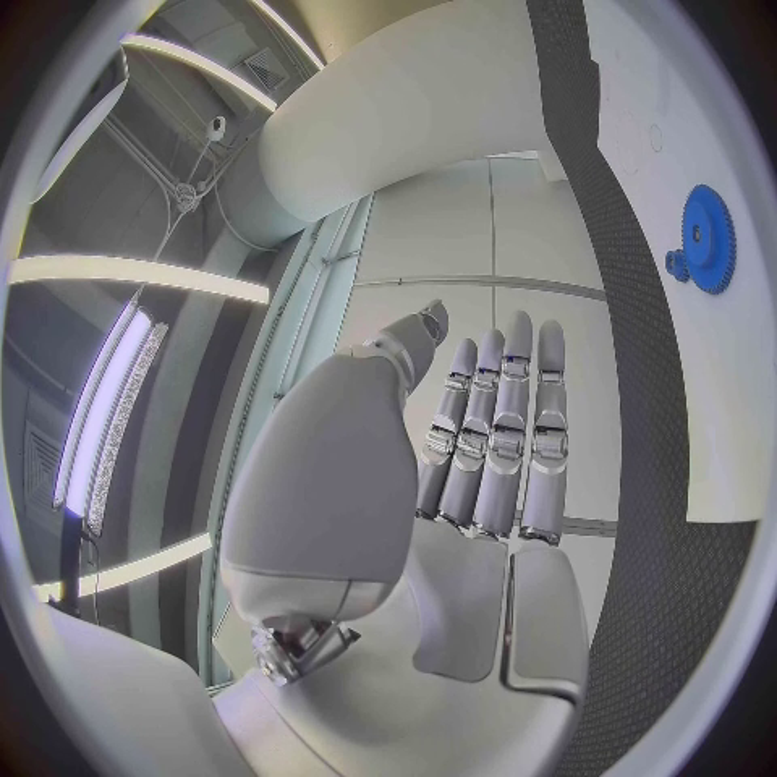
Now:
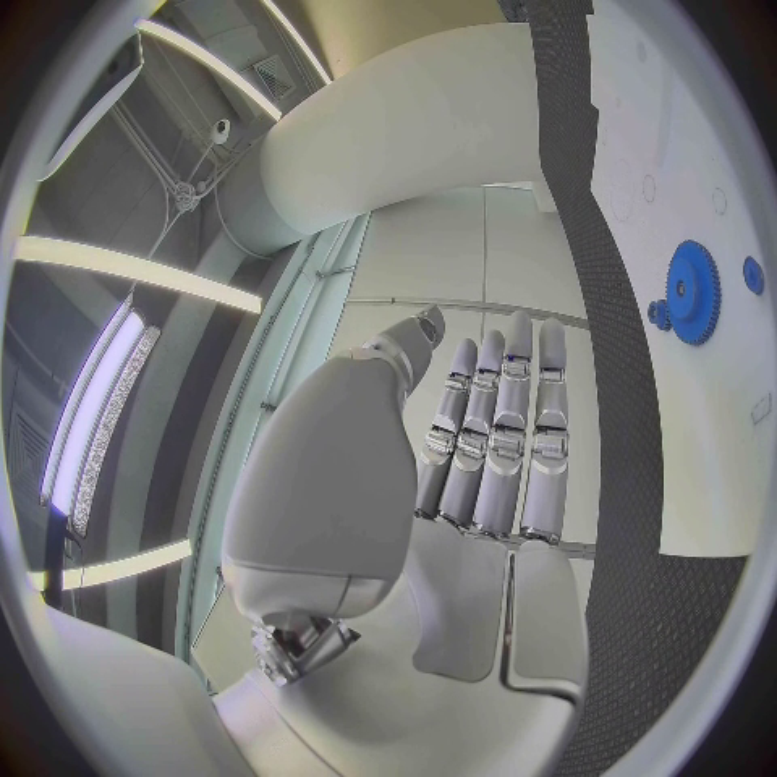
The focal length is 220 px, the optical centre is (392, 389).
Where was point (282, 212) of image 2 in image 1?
[284, 202]
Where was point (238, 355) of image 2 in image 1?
[249, 348]
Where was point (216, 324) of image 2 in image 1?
[226, 318]
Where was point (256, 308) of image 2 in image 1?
[265, 299]
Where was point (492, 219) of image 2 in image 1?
[499, 191]
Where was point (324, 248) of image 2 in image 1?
[329, 234]
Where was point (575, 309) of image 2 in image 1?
[588, 280]
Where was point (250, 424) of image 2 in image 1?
[264, 415]
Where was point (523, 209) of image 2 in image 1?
[530, 180]
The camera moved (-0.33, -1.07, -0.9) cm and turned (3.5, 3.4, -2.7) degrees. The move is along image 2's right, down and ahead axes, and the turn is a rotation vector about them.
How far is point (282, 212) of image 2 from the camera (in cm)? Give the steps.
Same point in image 1: (284, 202)
Lens distortion: too large to triangulate
Depth ~ 132.6 cm
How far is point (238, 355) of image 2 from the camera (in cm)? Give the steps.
Same point in image 1: (249, 348)
Lens distortion: too large to triangulate
Depth ~ 143.8 cm
